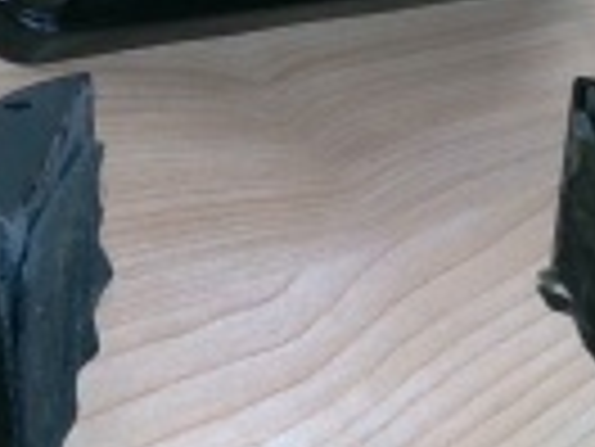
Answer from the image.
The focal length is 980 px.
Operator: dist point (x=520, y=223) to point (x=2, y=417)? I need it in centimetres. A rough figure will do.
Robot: 23 centimetres
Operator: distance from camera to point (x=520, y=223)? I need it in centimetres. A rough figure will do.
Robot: 29 centimetres
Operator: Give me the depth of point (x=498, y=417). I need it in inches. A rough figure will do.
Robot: 10 inches
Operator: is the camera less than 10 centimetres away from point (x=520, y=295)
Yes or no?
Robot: No
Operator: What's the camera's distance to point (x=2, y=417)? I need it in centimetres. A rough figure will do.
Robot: 8 centimetres
